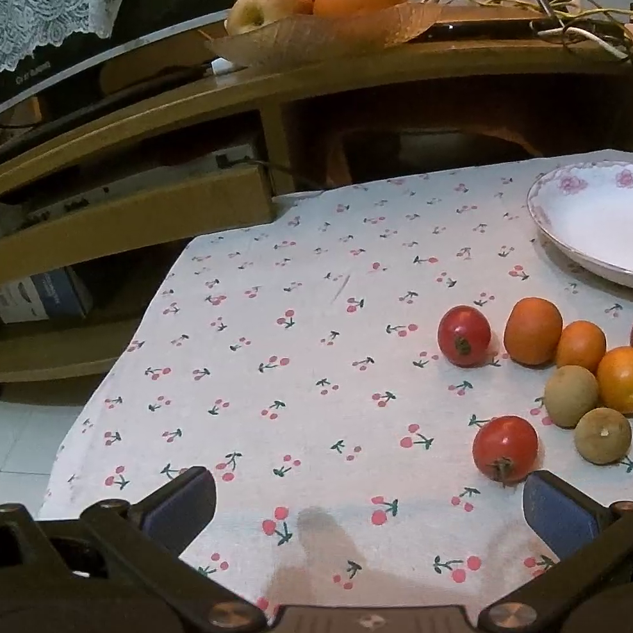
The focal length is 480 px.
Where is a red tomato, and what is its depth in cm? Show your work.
Location: (507, 444)
Edges: (493, 478), (519, 417)
Span in pixels = √((519 - 493)² + (478 - 417)²) = 66 px
True span ≈ 2.7 cm
Distance = focal length × true span / span in pixels = 480 × 2.7 / 66 = 19.6 cm
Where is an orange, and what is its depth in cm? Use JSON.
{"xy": [624, 375], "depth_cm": 19.8}
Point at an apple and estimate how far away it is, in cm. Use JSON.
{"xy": [262, 5], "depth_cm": 32.0}
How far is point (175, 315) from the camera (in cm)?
32.5
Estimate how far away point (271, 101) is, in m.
0.388
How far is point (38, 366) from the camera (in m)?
0.552
